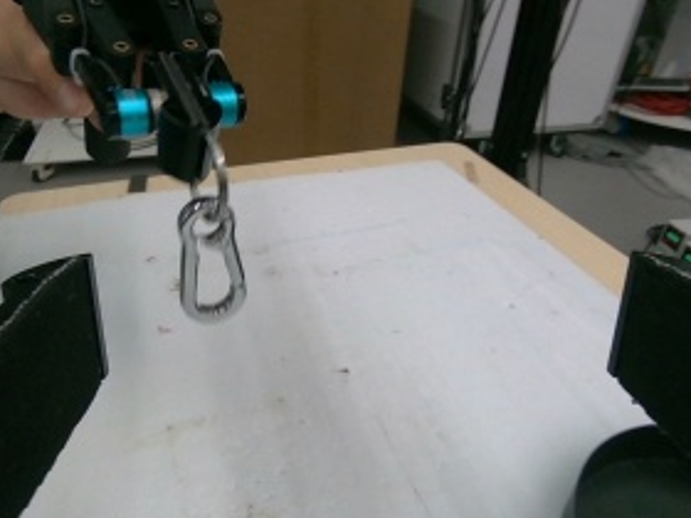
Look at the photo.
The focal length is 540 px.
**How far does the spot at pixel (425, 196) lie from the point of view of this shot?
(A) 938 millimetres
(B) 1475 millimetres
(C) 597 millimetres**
C

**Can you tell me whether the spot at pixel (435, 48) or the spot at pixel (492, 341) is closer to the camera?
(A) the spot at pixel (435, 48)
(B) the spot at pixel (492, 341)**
B

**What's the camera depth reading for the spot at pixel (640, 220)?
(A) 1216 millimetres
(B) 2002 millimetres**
B

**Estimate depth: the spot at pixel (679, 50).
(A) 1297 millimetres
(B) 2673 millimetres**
B

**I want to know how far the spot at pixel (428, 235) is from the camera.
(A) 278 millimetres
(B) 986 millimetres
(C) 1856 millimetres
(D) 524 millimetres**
D

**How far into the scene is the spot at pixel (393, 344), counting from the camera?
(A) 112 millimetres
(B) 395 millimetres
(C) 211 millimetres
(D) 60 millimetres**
B

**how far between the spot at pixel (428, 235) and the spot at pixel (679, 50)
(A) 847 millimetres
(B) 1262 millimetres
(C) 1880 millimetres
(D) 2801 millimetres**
D

